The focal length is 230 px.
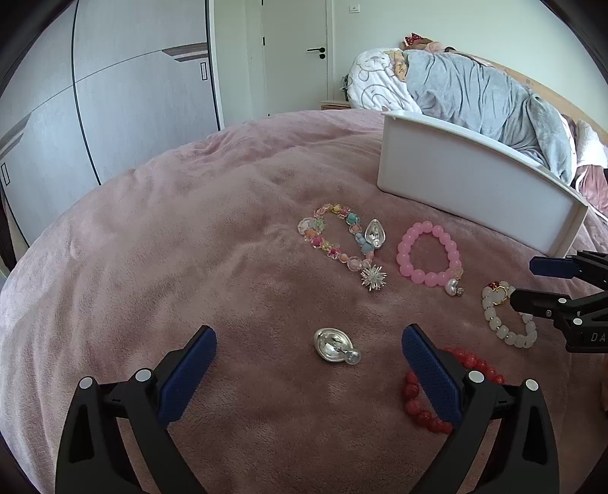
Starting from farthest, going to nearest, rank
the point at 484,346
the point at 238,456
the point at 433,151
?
the point at 433,151
the point at 484,346
the point at 238,456

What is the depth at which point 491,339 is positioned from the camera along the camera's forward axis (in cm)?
12.8

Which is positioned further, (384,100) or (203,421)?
(384,100)

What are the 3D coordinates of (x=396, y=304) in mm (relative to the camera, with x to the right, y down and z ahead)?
(64, 30, 157)

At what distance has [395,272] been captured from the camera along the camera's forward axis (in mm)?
181

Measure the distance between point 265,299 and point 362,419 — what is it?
9.5 cm

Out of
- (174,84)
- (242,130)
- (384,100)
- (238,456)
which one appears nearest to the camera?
(238,456)

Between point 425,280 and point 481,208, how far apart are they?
5.69 inches

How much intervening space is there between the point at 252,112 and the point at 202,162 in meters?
2.355

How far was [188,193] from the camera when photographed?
254 mm

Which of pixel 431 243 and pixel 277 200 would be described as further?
pixel 277 200

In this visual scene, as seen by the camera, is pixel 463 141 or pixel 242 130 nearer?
pixel 463 141

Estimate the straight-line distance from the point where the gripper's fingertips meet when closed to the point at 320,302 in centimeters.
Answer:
2.7

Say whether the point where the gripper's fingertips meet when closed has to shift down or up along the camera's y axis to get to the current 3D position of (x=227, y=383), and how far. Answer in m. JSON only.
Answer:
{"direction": "down", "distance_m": 0.030}

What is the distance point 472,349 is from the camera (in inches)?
4.93

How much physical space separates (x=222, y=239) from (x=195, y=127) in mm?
1543

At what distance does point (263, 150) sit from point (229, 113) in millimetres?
2175

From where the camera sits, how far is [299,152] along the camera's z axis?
0.341 metres

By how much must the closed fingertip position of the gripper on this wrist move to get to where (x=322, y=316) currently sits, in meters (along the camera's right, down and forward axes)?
(0.010, 0.000, 0.017)

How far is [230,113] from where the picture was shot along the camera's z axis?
192.0 cm

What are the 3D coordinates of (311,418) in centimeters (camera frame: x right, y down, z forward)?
(0.2, 7.9, 10.0)

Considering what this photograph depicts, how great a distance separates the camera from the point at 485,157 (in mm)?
176

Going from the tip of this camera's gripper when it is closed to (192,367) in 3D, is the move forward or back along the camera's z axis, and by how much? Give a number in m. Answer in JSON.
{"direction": "back", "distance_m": 0.046}

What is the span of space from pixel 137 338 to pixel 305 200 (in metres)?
0.201

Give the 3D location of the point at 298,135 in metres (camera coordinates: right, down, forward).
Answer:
(-0.016, -0.237, 0.391)

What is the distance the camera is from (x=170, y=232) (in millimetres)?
196

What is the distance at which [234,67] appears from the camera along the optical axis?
1620 mm
